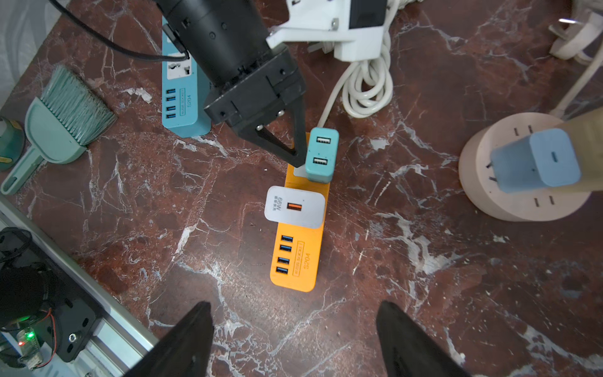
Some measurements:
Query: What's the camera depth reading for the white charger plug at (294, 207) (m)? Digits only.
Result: 0.183
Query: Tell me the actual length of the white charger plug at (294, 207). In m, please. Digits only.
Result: 0.051
